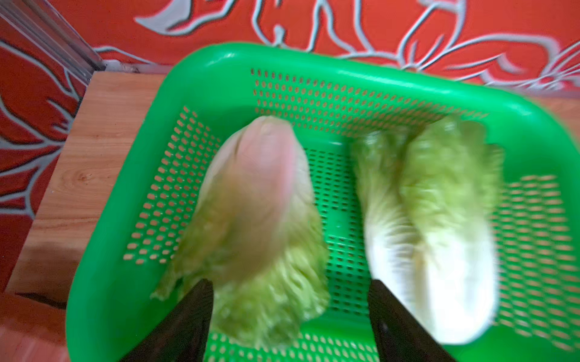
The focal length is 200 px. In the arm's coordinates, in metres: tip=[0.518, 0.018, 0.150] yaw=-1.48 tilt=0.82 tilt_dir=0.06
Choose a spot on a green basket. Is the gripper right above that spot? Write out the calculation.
Green basket: at (232, 83)
Where the gripper would land: (291, 277)
Error right in the picture ≈ -0.060 m
Error up in the picture ≈ 0.170 m
Picture right, in the arm's axes = (cos(yaw), sin(yaw)) = (cos(-1.48), sin(-1.48)) = (0.091, -0.996)
Picture up, in the arm's axes = (-sin(yaw), cos(yaw)) = (0.996, 0.091)
Move = error right × picture right + error up × picture up = -0.060 × (0.091, -0.996) + 0.170 × (0.996, 0.091) = (0.164, 0.075) m
New position = tip + move = (0.518, 0.018) + (0.164, 0.075) = (0.682, 0.093) m
Distance to move = √(0.164² + 0.075²) = 0.180 m
Lined up (within 0.02 m)? 0.180 ≥ 0.02, so no
